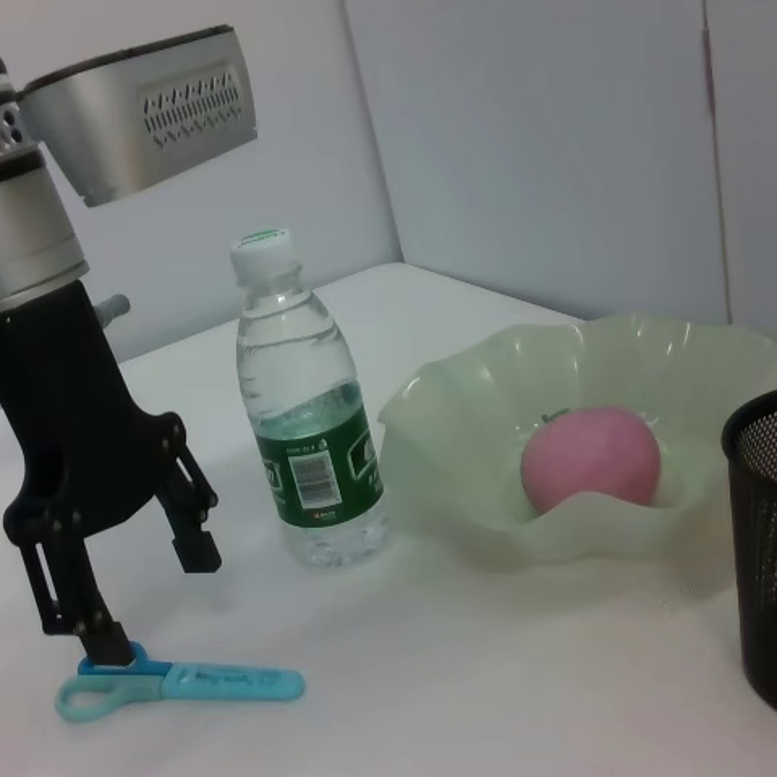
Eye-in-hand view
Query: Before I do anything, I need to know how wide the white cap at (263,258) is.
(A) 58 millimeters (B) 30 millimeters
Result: (B)
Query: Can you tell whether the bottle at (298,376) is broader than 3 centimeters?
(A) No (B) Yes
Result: (B)
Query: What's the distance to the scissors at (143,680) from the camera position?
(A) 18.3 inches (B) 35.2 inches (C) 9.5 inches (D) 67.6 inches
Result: (A)
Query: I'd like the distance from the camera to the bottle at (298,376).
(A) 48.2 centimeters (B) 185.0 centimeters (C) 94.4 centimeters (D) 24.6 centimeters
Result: (A)
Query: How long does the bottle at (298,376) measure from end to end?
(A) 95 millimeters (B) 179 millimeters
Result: (B)
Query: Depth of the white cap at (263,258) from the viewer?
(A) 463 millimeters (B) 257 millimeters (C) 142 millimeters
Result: (A)
